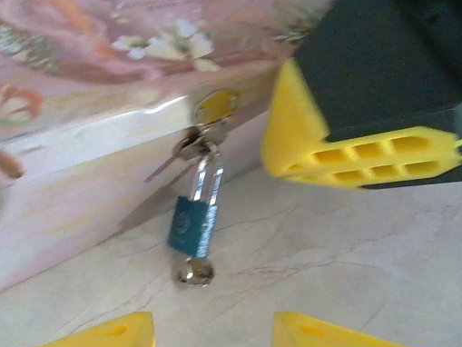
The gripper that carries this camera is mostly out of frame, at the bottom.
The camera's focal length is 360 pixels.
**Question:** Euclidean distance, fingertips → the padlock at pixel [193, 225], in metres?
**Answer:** 0.072 metres.

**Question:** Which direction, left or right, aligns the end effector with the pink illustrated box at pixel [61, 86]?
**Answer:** Left.

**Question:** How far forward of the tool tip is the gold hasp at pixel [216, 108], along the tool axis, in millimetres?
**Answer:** 66 millimetres.

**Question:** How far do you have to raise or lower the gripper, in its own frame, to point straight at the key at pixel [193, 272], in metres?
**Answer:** 0.035 metres down.

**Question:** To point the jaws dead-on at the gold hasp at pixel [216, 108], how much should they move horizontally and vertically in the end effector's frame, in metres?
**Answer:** 0.001 metres right and 0.043 metres up.

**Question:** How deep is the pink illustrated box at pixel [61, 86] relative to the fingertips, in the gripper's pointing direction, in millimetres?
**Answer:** 43 millimetres.

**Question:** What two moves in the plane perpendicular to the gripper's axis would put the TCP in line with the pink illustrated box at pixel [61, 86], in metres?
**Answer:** 0.046 metres left and 0.055 metres up.

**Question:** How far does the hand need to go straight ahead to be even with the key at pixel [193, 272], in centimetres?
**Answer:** 6.9 centimetres.

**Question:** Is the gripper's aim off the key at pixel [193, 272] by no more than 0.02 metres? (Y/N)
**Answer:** N.

